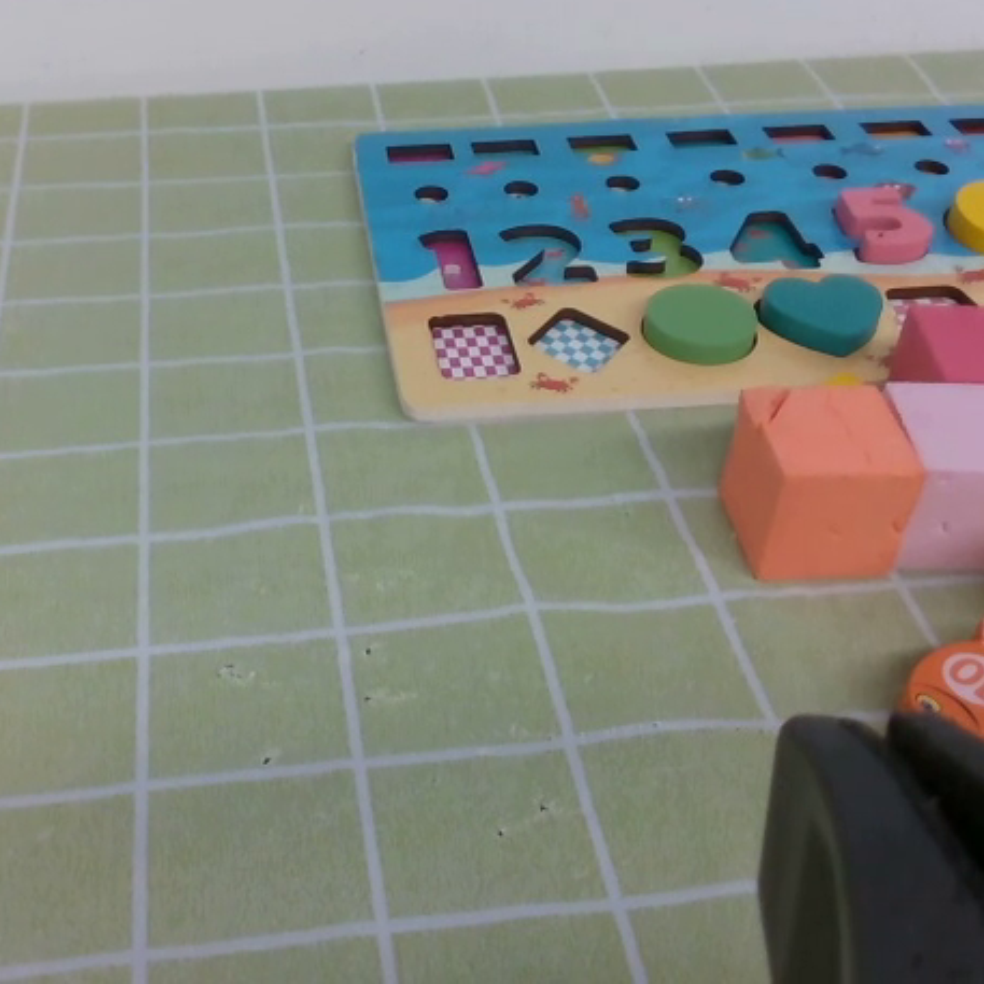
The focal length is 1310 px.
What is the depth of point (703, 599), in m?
0.322
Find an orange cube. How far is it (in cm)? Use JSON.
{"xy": [825, 472], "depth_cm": 30.7}
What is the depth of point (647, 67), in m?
0.582
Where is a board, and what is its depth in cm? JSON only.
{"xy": [528, 246], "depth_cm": 44.8}
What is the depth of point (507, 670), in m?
0.304
